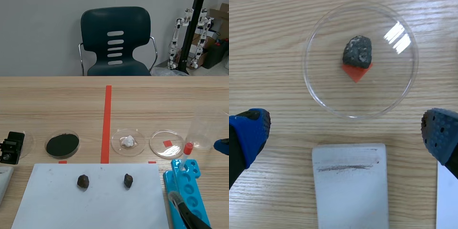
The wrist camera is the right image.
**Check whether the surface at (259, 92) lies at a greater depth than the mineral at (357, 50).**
Yes.

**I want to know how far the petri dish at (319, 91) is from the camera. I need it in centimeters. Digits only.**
16.5

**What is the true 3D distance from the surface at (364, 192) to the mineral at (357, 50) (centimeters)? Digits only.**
11.4

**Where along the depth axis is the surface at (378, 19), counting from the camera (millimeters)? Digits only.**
155

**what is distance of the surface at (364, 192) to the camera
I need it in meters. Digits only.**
0.156

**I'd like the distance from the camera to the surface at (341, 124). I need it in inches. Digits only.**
6.6

